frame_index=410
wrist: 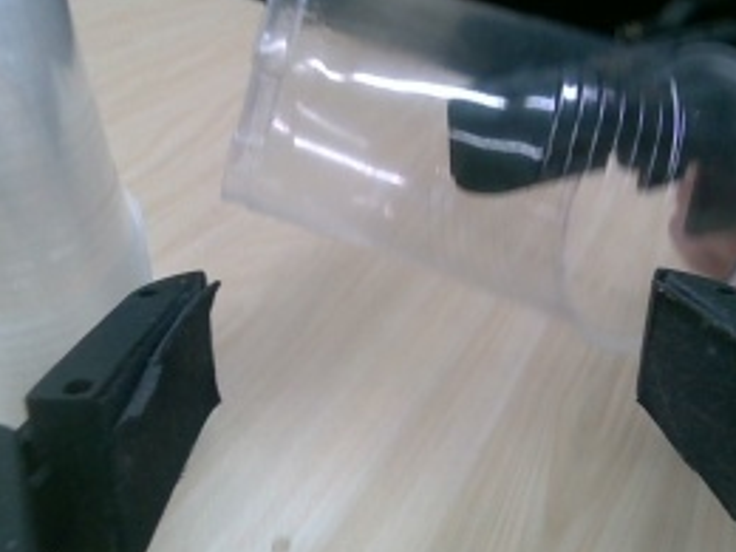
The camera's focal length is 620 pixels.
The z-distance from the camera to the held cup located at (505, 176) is fourteen centimetres.
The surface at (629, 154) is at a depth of fourteen centimetres.
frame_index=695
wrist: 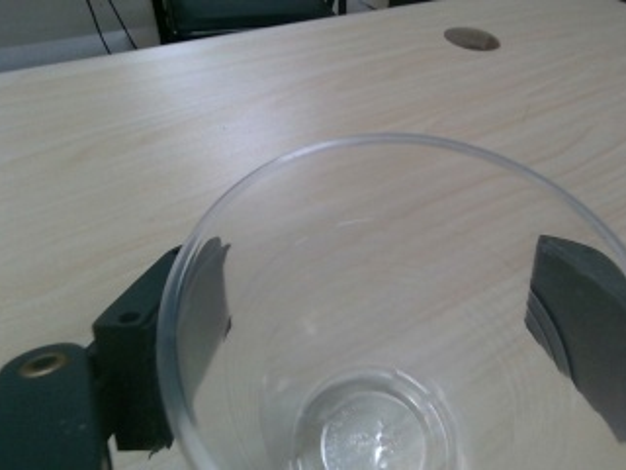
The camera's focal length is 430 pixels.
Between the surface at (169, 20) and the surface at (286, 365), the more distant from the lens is the surface at (169, 20).
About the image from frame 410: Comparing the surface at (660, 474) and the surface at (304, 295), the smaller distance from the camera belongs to the surface at (660, 474).
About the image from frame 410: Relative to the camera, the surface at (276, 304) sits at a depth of twenty-nine centimetres.
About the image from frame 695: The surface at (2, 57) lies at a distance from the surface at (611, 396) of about one hundred forty-one centimetres.
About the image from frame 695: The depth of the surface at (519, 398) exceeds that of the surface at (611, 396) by seven centimetres.
